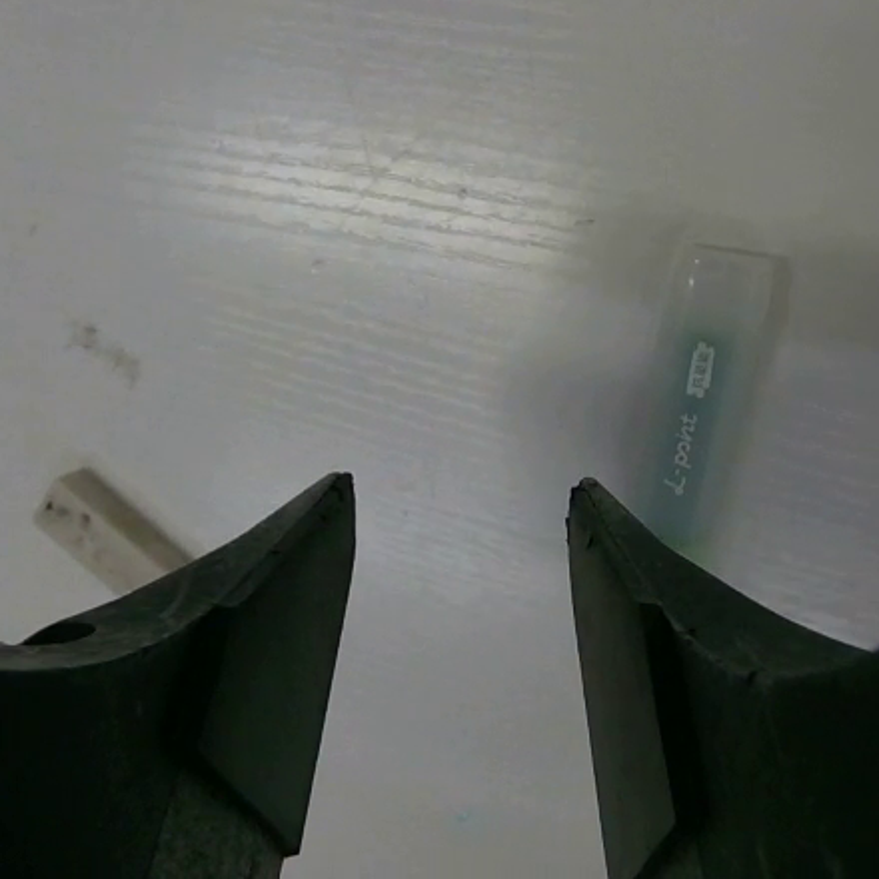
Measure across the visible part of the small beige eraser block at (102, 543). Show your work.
True size ≈ 2.4 cm
Edge pixels: (84, 565), (134, 507)
Size in pixels = sqrt((134 - 84)^2 + (565 - 507)^2) = 77 px
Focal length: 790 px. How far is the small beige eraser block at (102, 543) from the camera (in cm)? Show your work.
Depth = focal length * true size / size in pixels = 790 * 2.4 / 77 = 24.6 cm
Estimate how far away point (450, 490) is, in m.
0.22
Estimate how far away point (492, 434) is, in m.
0.21
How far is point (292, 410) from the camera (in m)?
0.23
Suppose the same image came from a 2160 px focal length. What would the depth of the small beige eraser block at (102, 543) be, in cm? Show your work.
Depth = focal length * true size / size in pixels = 2160 * 2.4 / 77 = 67.3 cm
